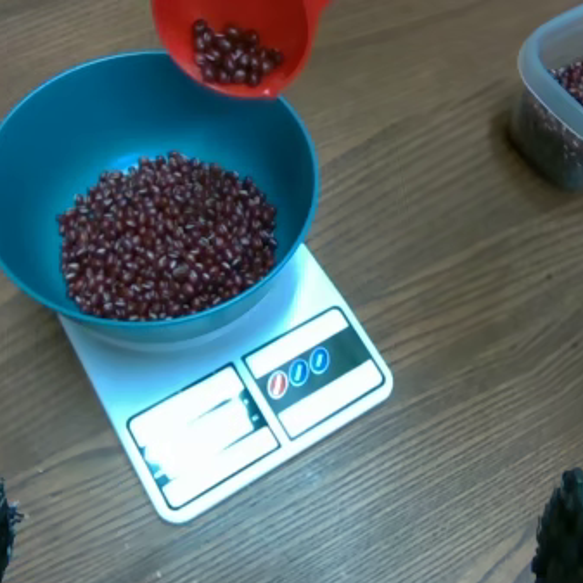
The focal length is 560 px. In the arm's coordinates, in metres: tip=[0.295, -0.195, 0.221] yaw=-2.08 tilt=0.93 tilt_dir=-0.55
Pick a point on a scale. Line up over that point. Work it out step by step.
Scale: at (227, 398)
Where the gripper would land: (256, 568)
Gap right in the picture ≈ -0.020 m
Gap up in the picture ≈ 0.086 m
Picture right, in the arm's axes = (cos(yaw), sin(yaw)) = (cos(-2.08), sin(-2.08)) = (-0.487, -0.873)
Picture up, in the arm's axes = (-sin(yaw), cos(yaw)) = (0.873, -0.487)
Move = gap right × picture right + gap up × picture up = -0.020 × (-0.487, -0.873) + 0.086 × (0.873, -0.487) = (0.085, -0.024) m
Goal = tip + move = (0.295, -0.195) + (0.085, -0.024) = (0.380, -0.219) m
Distance to move = √(0.085² + (-0.024)²) = 0.088 m
Lined up already (within 0.02 m)? 0.088 ≥ 0.02, so no
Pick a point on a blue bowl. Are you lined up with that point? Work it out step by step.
Blue bowl: at (120, 111)
Where the gripper would land: (256, 568)
Gap right in the picture ≈ -0.090 m
Gap up in the picture ≈ 0.242 m
Picture right, in the arm's axes = (cos(yaw), sin(yaw)) = (cos(-2.08), sin(-2.08)) = (-0.487, -0.873)
Picture up, in the arm's axes = (-sin(yaw), cos(yaw)) = (0.873, -0.487)
Move = gap right × picture right + gap up × picture up = -0.090 × (-0.487, -0.873) + 0.242 × (0.873, -0.487) = (0.255, -0.039) m
Goal = tip + move = (0.295, -0.195) + (0.255, -0.039) = (0.550, -0.234) m
Distance to move = √(0.255² + (-0.039)²) = 0.258 m
Lined up (within 0.02 m)? 0.258 ≥ 0.02, so no
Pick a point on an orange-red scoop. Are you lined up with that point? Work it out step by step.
Orange-red scoop: at (289, 28)
Where the gripper would land: (256, 568)
Gap right in the picture ≈ 0.003 m
Gap up in the picture ≈ 0.183 m
Picture right, in the arm's axes = (cos(yaw), sin(yaw)) = (cos(-2.08), sin(-2.08)) = (-0.487, -0.873)
Picture up, in the arm's axes = (-sin(yaw), cos(yaw)) = (0.873, -0.487)
Move = gap right × picture right + gap up × picture up = 0.003 × (-0.487, -0.873) + 0.183 × (0.873, -0.487) = (0.158, -0.092) m
Goal = tip + move = (0.295, -0.195) + (0.158, -0.092) = (0.453, -0.287) m
Distance to move = √(0.158² + (-0.092)²) = 0.183 m
Lined up (within 0.02 m)? 0.183 ≥ 0.02, so no
